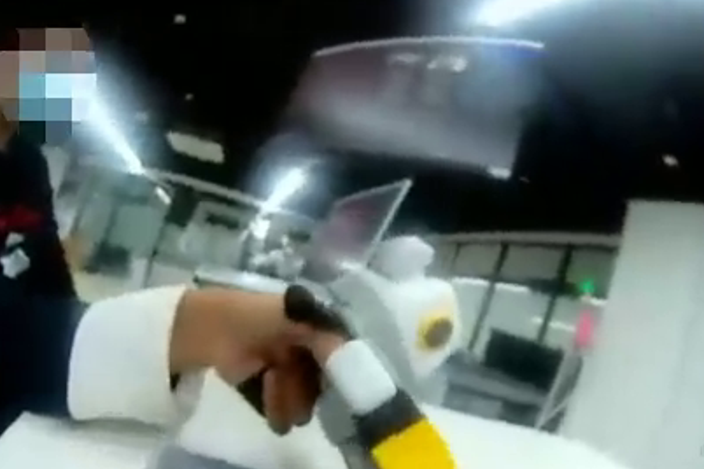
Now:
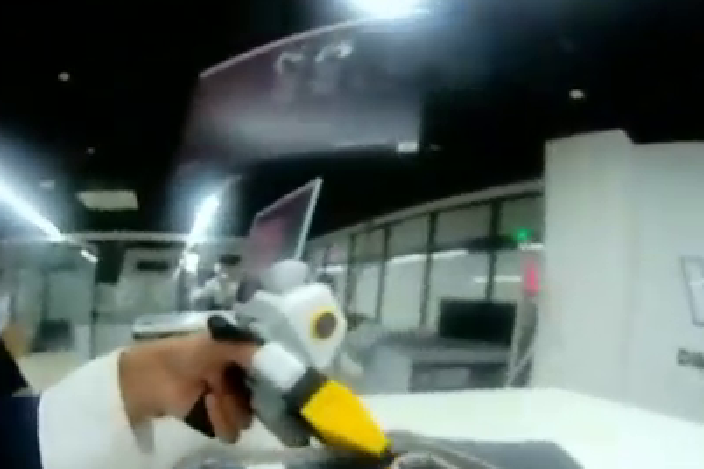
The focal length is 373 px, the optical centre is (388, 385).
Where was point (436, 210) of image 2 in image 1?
[510, 242]
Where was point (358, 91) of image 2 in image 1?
[463, 107]
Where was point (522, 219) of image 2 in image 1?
[591, 271]
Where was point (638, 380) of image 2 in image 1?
[661, 457]
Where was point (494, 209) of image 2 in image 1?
[566, 254]
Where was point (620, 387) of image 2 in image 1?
[643, 460]
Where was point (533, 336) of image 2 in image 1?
[572, 388]
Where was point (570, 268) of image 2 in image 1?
[624, 331]
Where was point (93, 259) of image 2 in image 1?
[166, 199]
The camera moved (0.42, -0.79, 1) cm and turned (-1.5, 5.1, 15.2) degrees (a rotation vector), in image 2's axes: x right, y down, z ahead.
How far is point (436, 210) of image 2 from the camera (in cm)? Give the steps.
Same point in image 1: (510, 242)
Lens distortion: too large to triangulate
Depth ≈ 425.9 cm
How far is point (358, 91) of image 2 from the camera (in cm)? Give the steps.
Same point in image 1: (463, 107)
Lens distortion: too large to triangulate
Depth ≈ 49.2 cm
